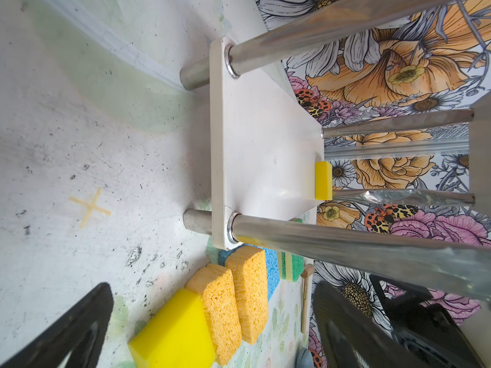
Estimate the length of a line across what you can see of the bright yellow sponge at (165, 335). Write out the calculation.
True size ≈ 8.0 cm
Opposite edges: (128, 346), (206, 325)
Apparent size = √((206 − 128)² + (346 − 325)²) = 81 px
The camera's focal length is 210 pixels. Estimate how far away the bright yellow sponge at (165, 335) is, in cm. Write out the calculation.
Depth = focal length × true size ÷ apparent size = 210 × 8.0 ÷ 81 = 20.7 cm
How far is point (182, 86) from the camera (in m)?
0.244
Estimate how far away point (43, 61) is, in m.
0.142
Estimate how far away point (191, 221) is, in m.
0.236
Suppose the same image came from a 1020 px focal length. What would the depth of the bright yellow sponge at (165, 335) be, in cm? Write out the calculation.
Depth = focal length × true size ÷ apparent size = 1020 × 8.0 ÷ 81 = 100.7 cm
